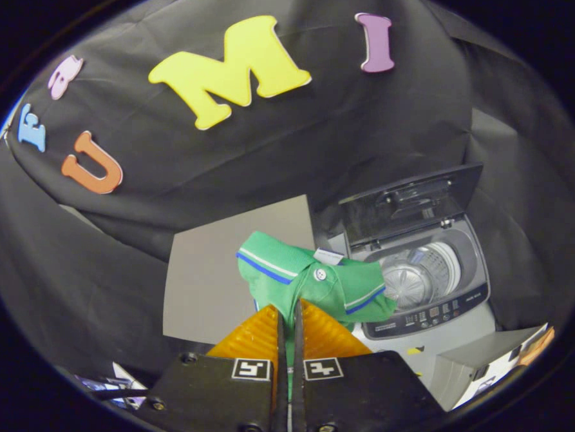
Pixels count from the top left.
**How far back from the lens is point column 329, row 200? Tell me briefly.**
Looks like 0.981 metres.

**What's the distance to point column 360, row 180 from the camera position? Tell me briefly.**
Roughly 0.900 metres from the viewpoint.

**Point to a green polo shirt. It may not be in the frame, in which case answer "missing".**
column 311, row 280

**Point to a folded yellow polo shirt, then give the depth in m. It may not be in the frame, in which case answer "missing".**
missing

